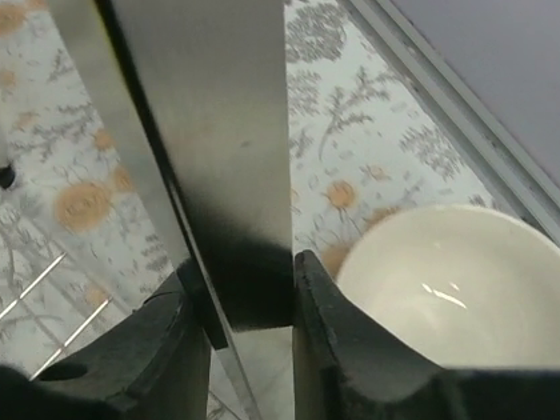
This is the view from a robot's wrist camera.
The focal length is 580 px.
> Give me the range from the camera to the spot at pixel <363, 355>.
Around 0.082 m.
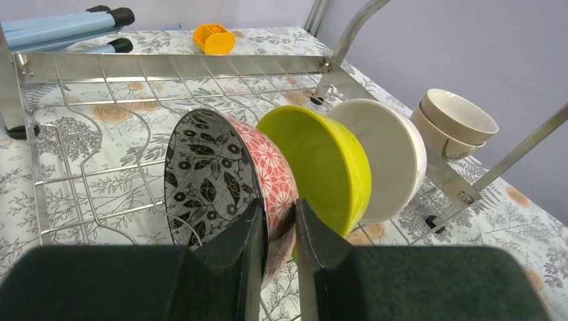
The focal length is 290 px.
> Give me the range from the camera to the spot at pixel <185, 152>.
Around 0.200 m.
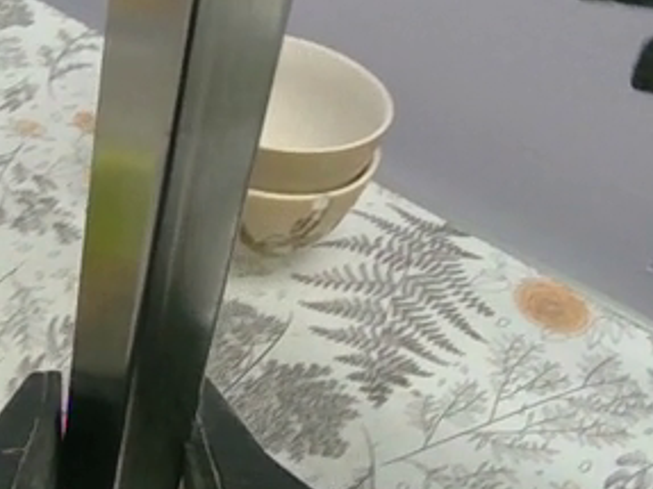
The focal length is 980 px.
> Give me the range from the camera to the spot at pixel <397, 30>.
Around 0.624 m.
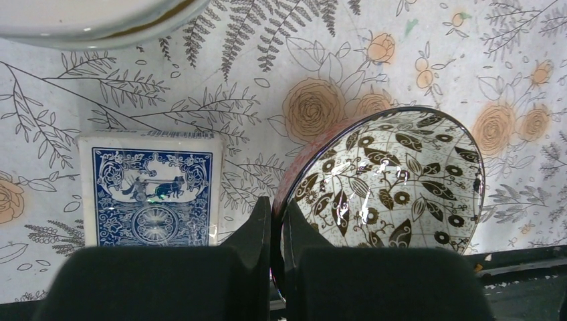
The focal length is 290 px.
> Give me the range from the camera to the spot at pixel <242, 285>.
Around 0.042 m.
